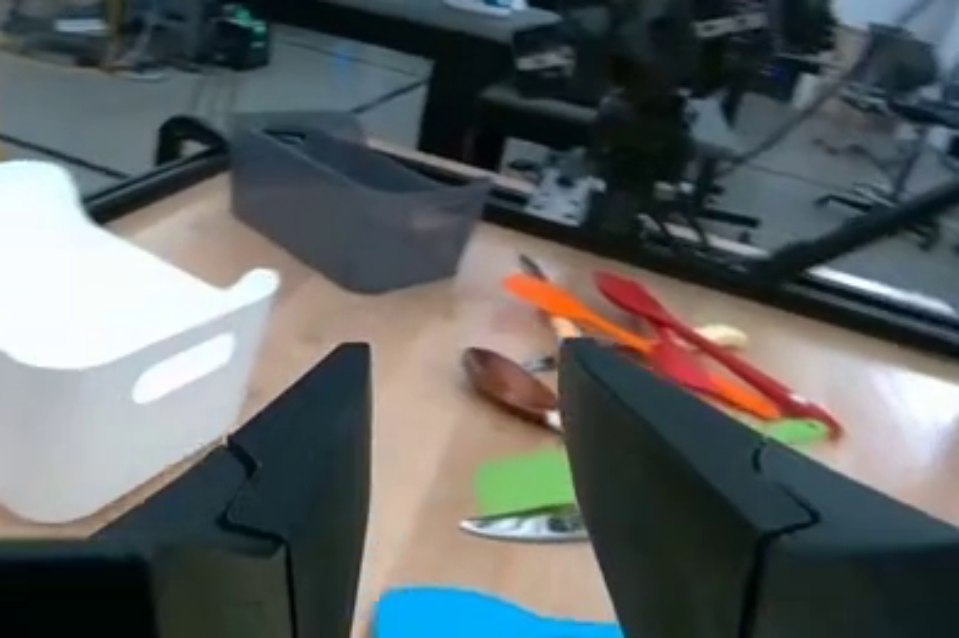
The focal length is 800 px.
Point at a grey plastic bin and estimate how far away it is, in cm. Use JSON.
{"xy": [358, 201], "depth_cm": 54.4}
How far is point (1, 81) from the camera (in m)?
3.69
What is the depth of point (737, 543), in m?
0.06
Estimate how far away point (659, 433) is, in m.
0.08
